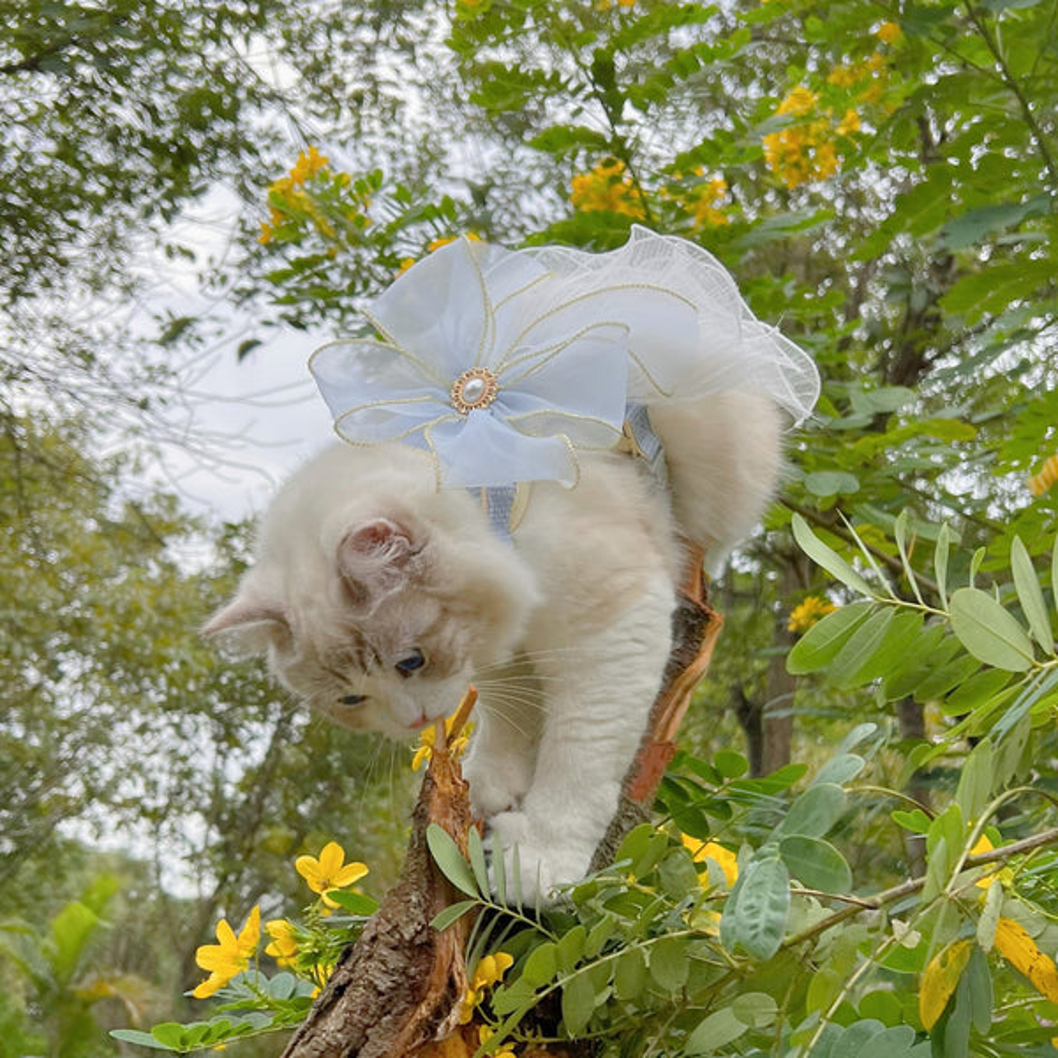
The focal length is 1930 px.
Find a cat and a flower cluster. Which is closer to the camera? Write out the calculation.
Cat: at (501, 609), depth ~ 82.8 cm
Flower cluster: at (284, 933), depth ~ 73.1 cm
Depths: 73.1 < 82.8
Closer: flower cluster
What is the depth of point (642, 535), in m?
0.84
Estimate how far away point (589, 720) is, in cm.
79.6
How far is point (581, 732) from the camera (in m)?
0.80
